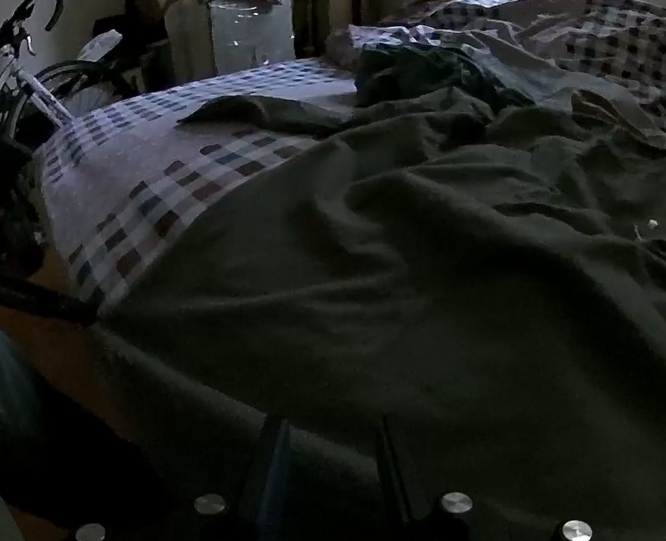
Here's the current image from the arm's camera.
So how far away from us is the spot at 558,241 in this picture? It's 22.2 cm away.
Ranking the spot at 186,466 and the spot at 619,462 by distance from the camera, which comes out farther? I think the spot at 186,466.
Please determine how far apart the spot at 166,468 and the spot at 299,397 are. Close to 9.1 cm.
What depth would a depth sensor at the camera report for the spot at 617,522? That's 10.6 cm.
